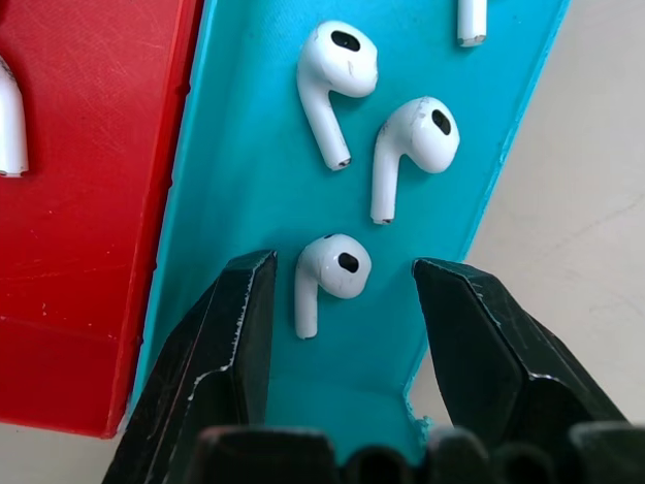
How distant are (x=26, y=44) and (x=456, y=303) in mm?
106

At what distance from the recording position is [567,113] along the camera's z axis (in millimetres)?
99

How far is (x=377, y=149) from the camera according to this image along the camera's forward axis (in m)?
0.094

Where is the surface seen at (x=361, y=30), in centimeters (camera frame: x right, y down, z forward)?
(0.9, -4.7, 9.0)

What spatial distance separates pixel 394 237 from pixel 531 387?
5.0 cm

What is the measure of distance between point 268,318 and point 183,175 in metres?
0.041

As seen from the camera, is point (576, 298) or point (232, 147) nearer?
point (232, 147)

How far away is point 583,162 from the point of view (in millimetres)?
103

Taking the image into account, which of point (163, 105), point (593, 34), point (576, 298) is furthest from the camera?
point (576, 298)

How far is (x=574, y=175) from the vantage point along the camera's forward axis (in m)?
0.104

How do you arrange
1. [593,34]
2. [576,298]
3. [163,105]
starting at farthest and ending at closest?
[576,298] → [593,34] → [163,105]

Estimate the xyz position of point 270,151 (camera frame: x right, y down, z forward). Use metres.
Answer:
(-0.012, -0.021, 0.096)

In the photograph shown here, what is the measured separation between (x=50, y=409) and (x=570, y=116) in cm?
13.6

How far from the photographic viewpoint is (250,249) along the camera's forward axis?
0.102 m

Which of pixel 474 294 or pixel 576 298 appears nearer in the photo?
pixel 474 294

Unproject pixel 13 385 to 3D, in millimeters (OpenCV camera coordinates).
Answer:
(-68, 32, 89)

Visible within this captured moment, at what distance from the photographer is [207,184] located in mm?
93

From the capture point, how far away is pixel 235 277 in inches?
3.47

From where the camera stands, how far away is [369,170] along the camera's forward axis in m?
0.098

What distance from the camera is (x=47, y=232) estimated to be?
9.7 centimetres

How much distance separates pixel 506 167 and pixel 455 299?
0.122 feet

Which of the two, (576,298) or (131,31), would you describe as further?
(576,298)

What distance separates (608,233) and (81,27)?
13.7cm
